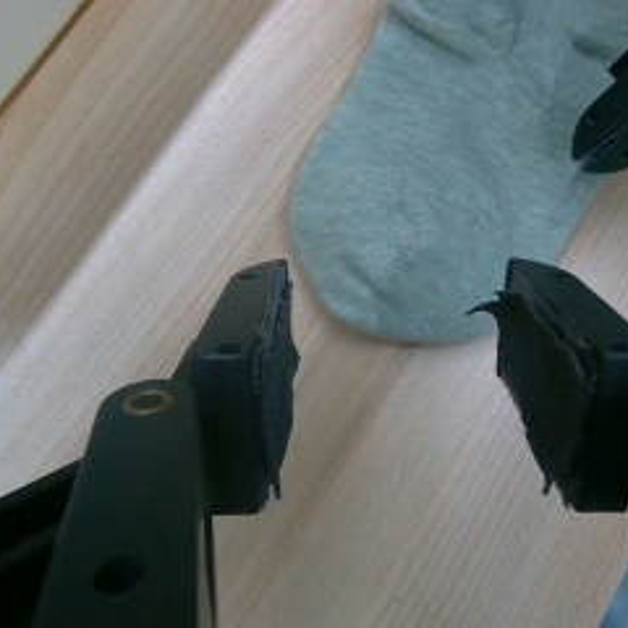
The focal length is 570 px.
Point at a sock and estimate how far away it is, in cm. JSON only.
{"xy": [446, 189], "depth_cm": 15.2}
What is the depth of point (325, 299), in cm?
15.3
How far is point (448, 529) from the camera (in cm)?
15.6
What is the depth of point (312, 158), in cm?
16.0
